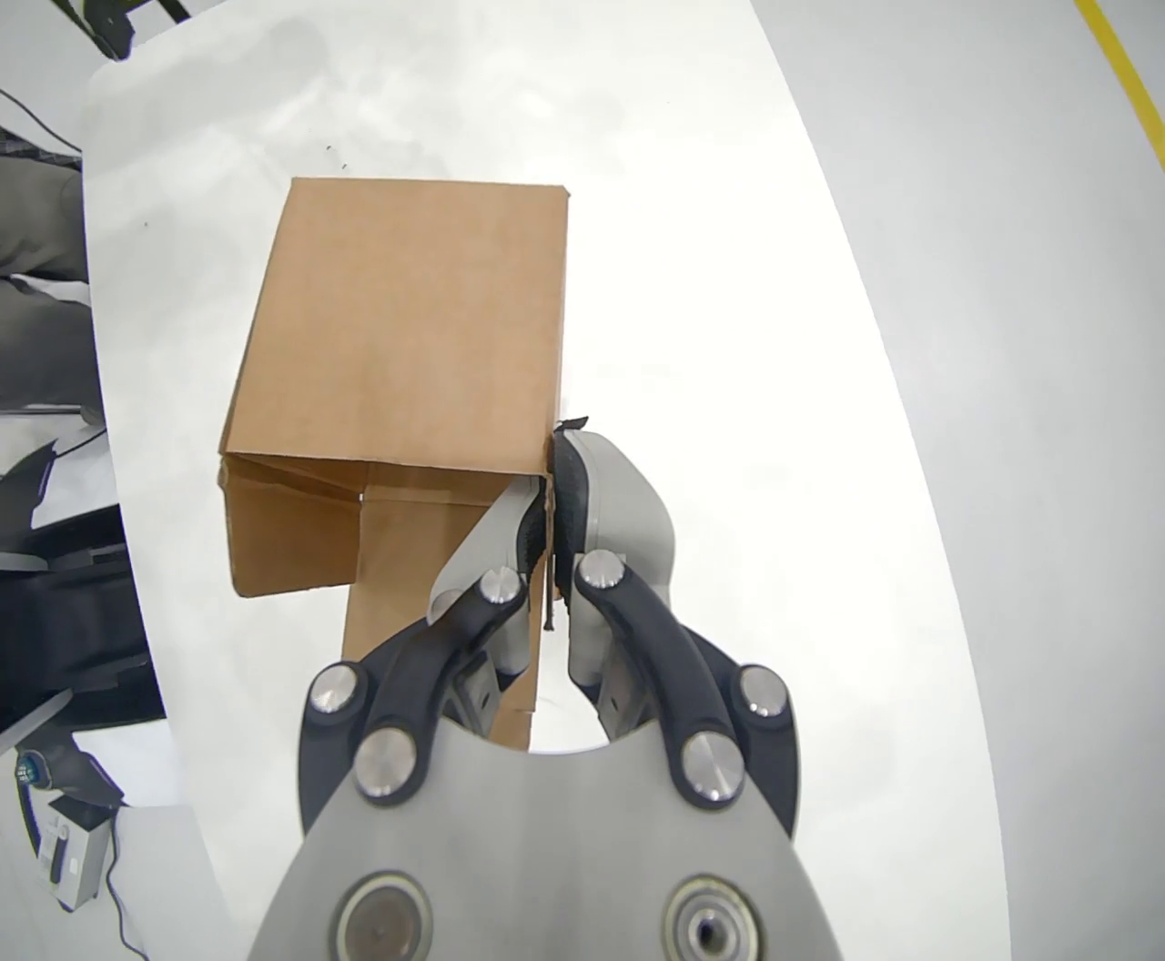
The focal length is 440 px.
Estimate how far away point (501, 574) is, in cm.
8.5
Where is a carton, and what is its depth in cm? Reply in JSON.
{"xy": [402, 369], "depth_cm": 10.9}
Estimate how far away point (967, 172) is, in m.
0.89
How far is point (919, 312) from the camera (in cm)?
87.7
